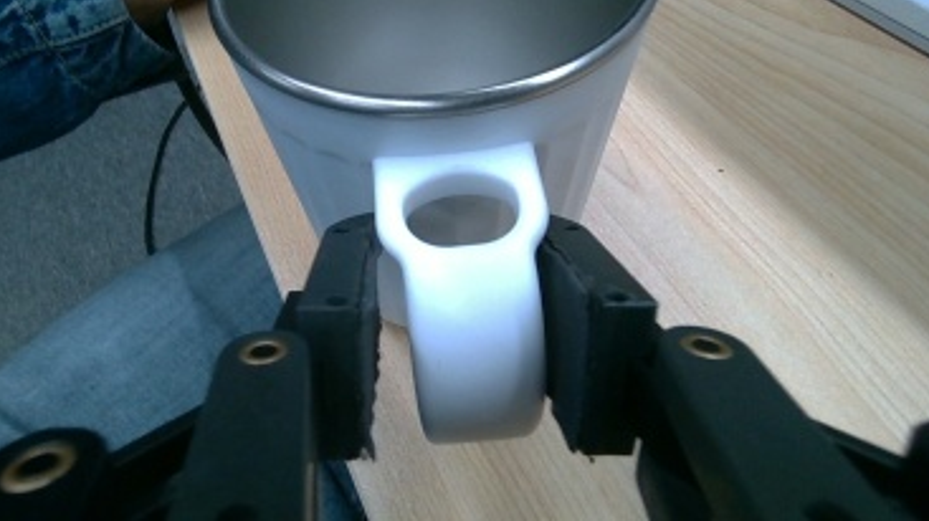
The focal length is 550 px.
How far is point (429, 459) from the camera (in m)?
0.148
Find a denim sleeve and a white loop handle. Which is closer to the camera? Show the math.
Denim sleeve: at (8, 44), depth ~ 23.1 cm
White loop handle: at (474, 307), depth ~ 6.8 cm
Compare the depths: 6.8 < 23.1
Closer to the camera: white loop handle
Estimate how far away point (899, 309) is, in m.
0.159
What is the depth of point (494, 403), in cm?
7.2
